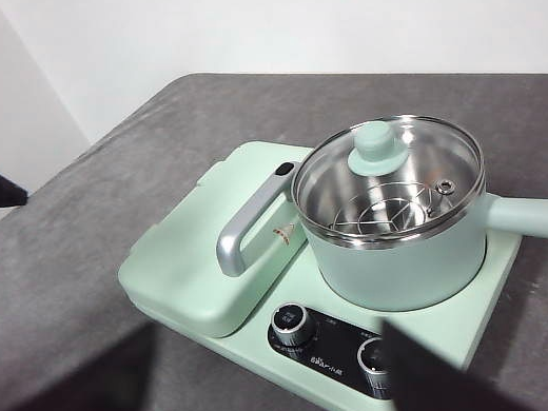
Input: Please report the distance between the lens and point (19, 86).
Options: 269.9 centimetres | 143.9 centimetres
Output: 143.9 centimetres
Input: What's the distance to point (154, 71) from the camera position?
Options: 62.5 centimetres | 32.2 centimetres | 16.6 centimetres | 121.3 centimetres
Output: 121.3 centimetres
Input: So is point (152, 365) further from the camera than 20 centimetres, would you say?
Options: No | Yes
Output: Yes
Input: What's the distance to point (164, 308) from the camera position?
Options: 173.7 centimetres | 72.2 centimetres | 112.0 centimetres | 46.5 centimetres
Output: 46.5 centimetres
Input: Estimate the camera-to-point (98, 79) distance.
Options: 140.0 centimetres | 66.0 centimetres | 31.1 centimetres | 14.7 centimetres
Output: 140.0 centimetres
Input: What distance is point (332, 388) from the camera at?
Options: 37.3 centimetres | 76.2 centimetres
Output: 37.3 centimetres
